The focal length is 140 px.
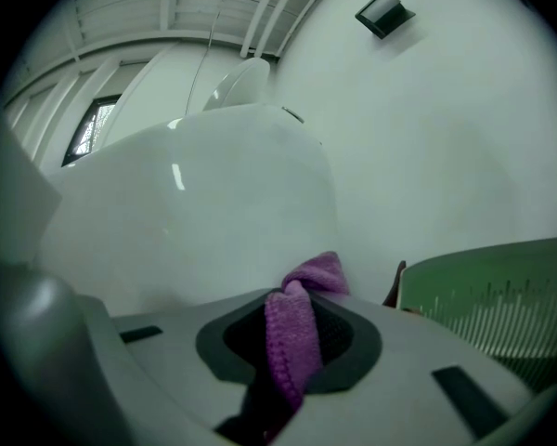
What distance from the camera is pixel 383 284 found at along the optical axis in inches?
11.20

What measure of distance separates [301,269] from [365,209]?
13.60 inches

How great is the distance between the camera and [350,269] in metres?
0.390

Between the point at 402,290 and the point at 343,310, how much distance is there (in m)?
0.099

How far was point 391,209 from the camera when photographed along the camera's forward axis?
0.284m

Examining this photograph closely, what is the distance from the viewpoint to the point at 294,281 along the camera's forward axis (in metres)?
0.104

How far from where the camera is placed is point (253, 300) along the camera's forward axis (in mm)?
86

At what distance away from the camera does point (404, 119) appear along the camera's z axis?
22.3 cm

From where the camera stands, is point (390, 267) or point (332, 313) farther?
point (390, 267)

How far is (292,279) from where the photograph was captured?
0.105 m

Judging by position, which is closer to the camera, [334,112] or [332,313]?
[332,313]

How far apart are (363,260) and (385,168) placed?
10.34 inches

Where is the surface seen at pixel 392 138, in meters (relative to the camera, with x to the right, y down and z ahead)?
(0.296, -0.222, 0.265)

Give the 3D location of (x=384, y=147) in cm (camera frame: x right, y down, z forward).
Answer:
(28.5, -20.5, 28.8)

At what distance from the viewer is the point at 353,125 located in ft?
1.248

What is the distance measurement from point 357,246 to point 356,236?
31 millimetres

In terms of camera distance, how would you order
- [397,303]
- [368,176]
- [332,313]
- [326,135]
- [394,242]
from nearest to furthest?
[332,313]
[397,303]
[394,242]
[368,176]
[326,135]

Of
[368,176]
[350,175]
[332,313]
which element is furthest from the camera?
[350,175]

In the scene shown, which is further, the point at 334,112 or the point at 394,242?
the point at 334,112

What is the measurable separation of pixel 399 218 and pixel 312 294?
12.51 inches

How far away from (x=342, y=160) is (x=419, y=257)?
0.382 meters

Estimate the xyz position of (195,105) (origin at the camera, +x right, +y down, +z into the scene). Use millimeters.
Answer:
(-725, -978, 884)

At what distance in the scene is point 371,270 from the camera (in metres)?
0.325
